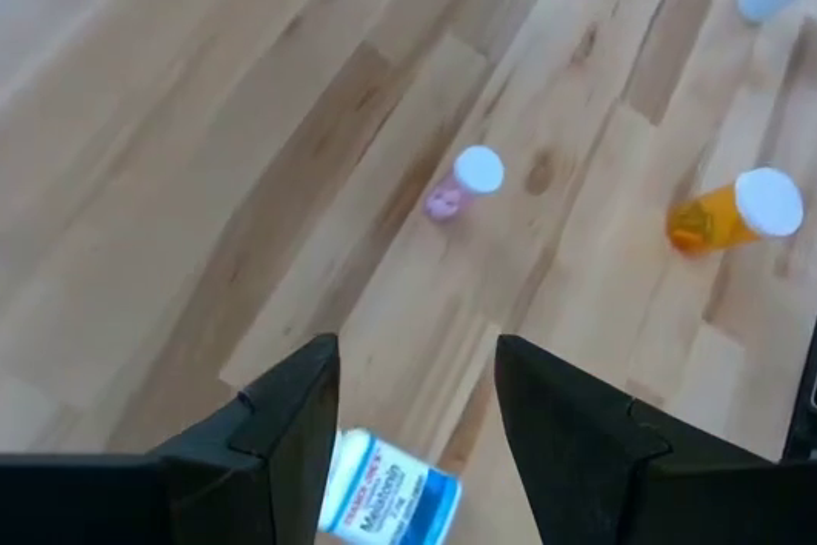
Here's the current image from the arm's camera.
If the gripper moved left, as seen from its wrist camera, would that carry it toward the white cap near 766,191?
no
Was the camera aimed too far right to have the white cap near 766,191 centred?
no
